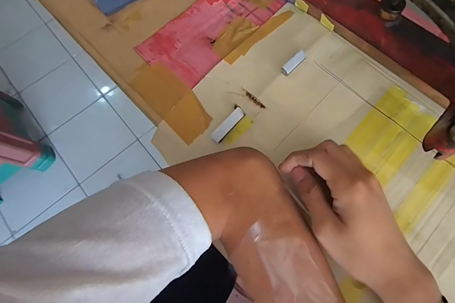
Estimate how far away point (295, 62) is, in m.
0.319
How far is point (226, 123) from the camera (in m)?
0.295
